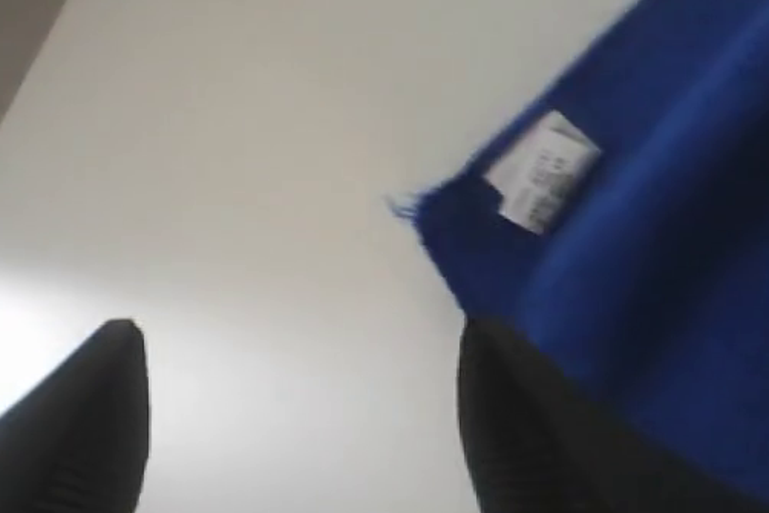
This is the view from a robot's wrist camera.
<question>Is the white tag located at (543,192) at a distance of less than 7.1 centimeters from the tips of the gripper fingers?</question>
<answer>No</answer>
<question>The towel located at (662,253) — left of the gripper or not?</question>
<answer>No</answer>
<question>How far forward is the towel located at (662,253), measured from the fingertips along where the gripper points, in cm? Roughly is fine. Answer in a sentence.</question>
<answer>Along the tool axis, the towel located at (662,253) sits beyond the tool tip by 5 centimeters.</answer>
